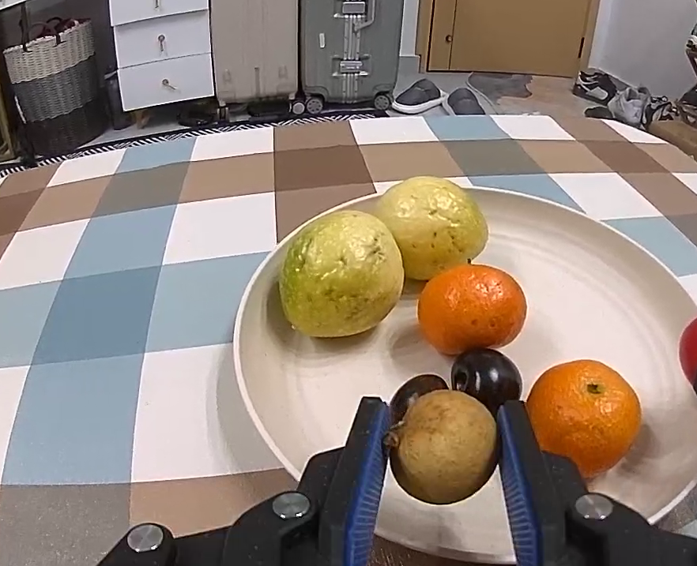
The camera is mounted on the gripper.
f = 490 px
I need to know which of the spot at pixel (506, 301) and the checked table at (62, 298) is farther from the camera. the checked table at (62, 298)
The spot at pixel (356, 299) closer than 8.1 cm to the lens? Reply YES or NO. NO
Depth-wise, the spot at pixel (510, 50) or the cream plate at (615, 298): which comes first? the cream plate at (615, 298)
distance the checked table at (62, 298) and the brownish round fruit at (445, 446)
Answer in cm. 23 cm
